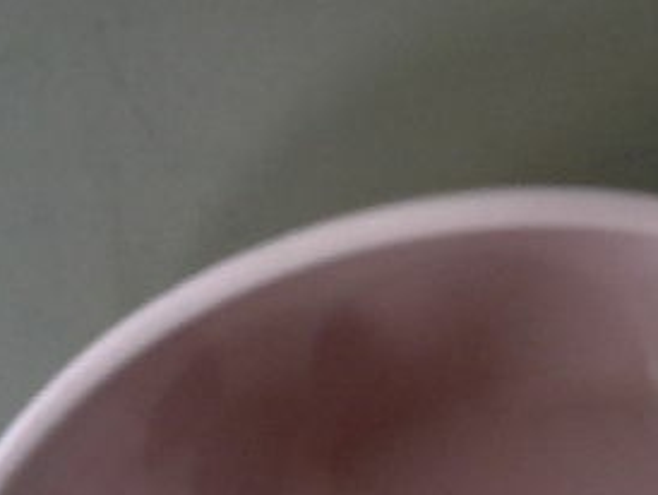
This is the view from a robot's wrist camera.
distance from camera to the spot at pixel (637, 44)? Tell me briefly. Measured from the camera, the spot at pixel (637, 44) is 5.8 inches away.
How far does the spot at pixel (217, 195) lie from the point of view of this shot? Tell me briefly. In this image, the depth of the spot at pixel (217, 195) is roughly 6.1 inches.
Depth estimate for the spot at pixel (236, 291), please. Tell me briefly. The estimated depth of the spot at pixel (236, 291) from the camera is 4.0 inches.
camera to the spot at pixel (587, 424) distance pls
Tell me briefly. The z-distance from the camera to the spot at pixel (587, 424) is 6.0 inches.
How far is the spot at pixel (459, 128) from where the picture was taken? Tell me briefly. The distance from the camera to the spot at pixel (459, 128) is 5.9 inches.
